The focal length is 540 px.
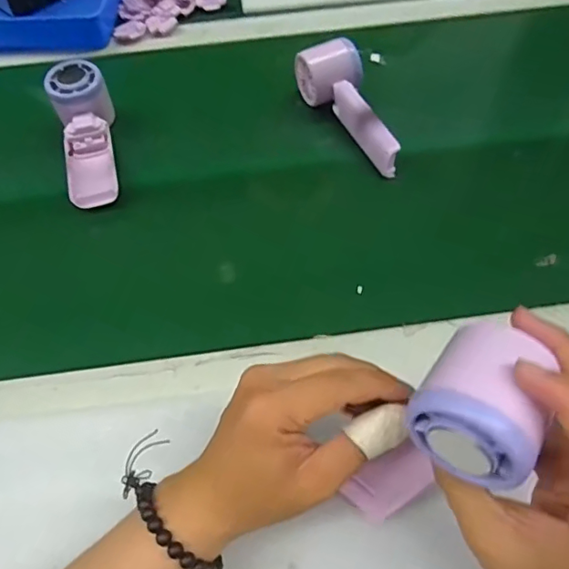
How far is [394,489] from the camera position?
1.101 feet

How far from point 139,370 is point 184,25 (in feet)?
1.468

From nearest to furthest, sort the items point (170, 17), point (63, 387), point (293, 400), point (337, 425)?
point (293, 400), point (337, 425), point (63, 387), point (170, 17)

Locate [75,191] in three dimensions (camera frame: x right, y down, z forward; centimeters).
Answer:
(-19.1, -8.5, 49.1)

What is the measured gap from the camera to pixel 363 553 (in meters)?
0.328

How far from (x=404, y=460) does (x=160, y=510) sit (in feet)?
0.494

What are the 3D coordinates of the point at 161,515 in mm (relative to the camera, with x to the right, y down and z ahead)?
(-65, 123, 287)

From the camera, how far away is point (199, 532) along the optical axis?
11.10 inches

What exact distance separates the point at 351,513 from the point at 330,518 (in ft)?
0.045

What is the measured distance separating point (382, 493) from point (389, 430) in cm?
7.9

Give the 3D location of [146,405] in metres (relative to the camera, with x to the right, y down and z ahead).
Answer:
(-0.102, 0.090, 0.399)

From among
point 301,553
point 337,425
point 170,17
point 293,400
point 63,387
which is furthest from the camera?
point 170,17

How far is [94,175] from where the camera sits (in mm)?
506

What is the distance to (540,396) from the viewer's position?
0.216 m

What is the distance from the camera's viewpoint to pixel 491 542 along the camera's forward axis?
253 mm

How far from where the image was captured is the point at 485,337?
0.779 feet

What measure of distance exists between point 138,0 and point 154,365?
0.490 meters

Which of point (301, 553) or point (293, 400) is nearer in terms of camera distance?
point (293, 400)

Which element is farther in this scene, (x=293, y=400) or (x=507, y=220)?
(x=507, y=220)

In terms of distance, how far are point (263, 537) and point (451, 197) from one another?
20.85 inches

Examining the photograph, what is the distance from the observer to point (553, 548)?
234 mm

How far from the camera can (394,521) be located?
330 millimetres

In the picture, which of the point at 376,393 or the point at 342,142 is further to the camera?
the point at 342,142
